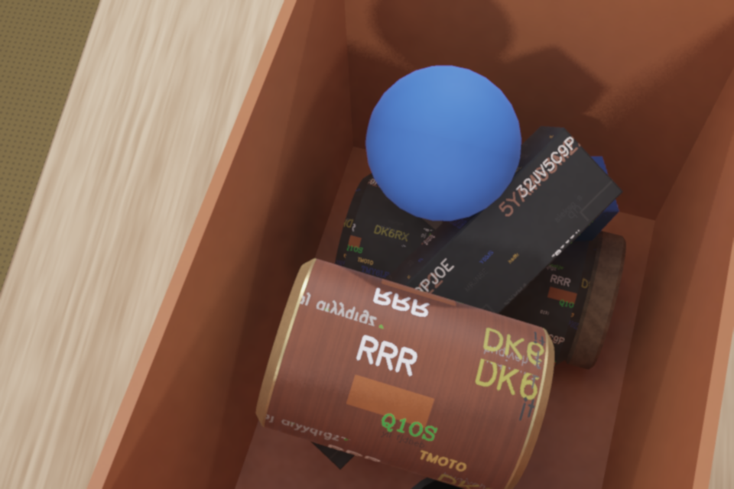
Is the ball more than 10cm wide, edge to edge?
Nope
Give the 3D distance separating the can near (407,378) and the ball near (443,143).
roughly 9.5cm
